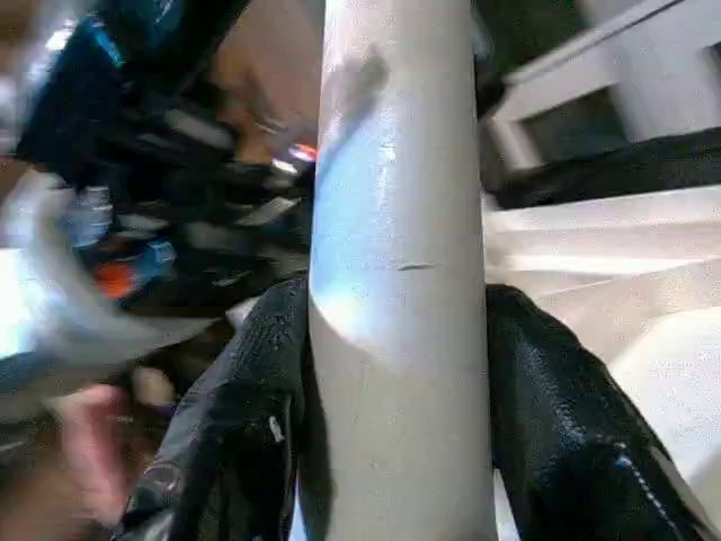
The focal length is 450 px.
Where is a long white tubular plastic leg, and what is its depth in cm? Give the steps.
Position in the image: (394, 225)
Opposite edges: (310, 275), (482, 267)
Size in pixels = √((482 − 310)² + (275 − 267)²) = 172 px
Actual size ≈ 3.6 cm
Distance = focal length × actual size / size in pixels = 450 × 3.6 / 172 = 9.4 cm
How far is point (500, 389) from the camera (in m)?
0.09
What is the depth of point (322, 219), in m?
0.10
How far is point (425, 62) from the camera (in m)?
0.10
